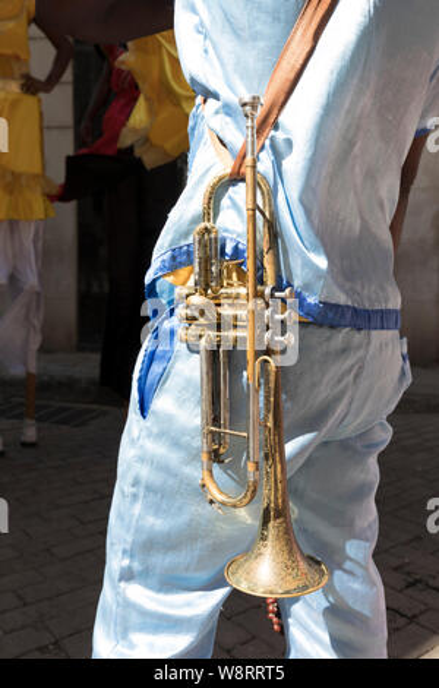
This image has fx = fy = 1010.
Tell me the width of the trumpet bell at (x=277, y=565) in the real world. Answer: About 0.111 m
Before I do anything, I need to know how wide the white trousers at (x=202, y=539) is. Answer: About 0.430 m
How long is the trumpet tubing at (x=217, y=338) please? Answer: About 0.559 m
